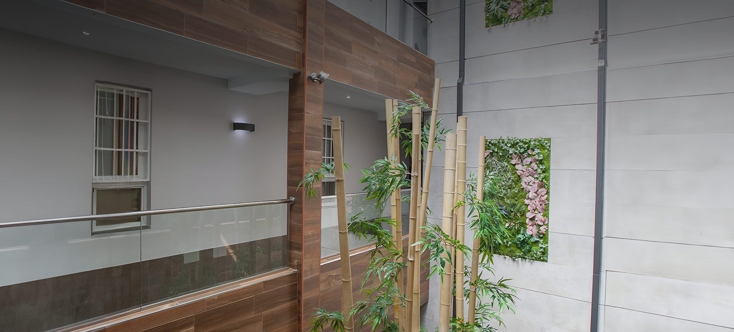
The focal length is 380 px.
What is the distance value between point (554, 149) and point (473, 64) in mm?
1365

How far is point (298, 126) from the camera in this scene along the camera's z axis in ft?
9.96

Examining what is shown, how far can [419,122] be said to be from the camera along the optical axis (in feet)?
5.94

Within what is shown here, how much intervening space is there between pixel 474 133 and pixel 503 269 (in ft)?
5.06

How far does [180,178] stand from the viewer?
429 cm

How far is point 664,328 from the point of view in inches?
109

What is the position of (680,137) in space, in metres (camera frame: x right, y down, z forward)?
(2.22, -0.20, 2.69)

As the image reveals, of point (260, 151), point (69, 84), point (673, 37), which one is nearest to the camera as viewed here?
point (673, 37)

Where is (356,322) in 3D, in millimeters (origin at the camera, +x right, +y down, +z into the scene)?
(-99, 1513, 3666)

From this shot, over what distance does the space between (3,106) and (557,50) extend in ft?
16.5

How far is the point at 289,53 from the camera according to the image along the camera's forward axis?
2938 millimetres

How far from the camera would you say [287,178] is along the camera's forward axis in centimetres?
306

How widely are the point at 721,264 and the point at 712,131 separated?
0.91 meters

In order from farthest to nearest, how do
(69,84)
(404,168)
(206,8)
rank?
(69,84) → (206,8) → (404,168)

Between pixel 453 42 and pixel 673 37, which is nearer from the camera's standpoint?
pixel 673 37

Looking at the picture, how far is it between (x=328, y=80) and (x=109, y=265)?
207cm

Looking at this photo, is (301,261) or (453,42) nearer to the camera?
(301,261)

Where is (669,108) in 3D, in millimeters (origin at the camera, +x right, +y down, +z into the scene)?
(2184, -415, 2742)

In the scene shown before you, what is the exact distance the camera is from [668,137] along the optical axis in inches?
107

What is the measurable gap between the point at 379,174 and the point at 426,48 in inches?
129

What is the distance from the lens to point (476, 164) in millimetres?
4289

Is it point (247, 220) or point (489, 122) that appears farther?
point (489, 122)

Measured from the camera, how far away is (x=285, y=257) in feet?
10.0
